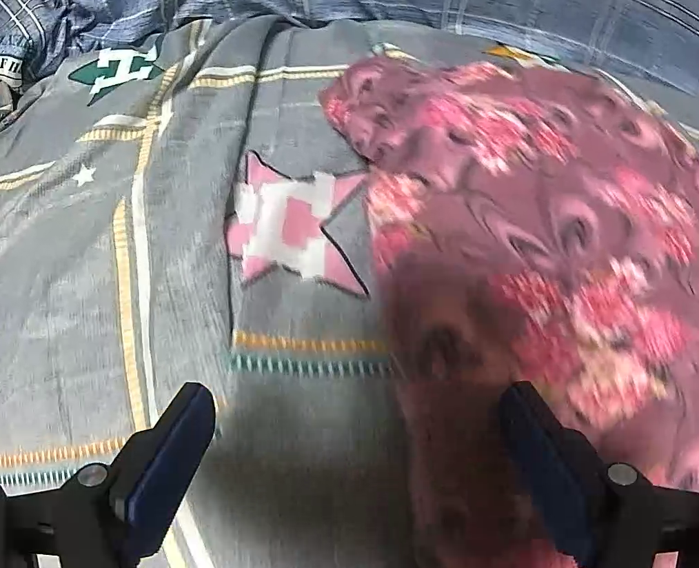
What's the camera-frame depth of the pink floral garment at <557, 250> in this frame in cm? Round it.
About 13 centimeters.

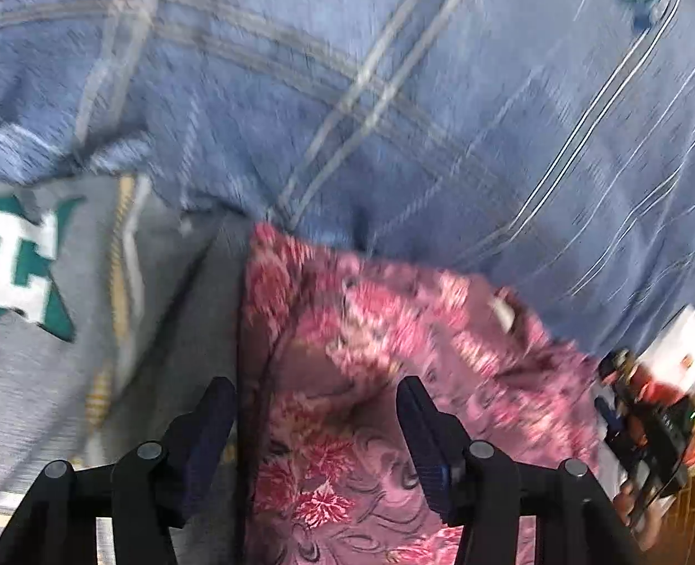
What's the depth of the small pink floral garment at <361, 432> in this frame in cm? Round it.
About 13 centimeters.

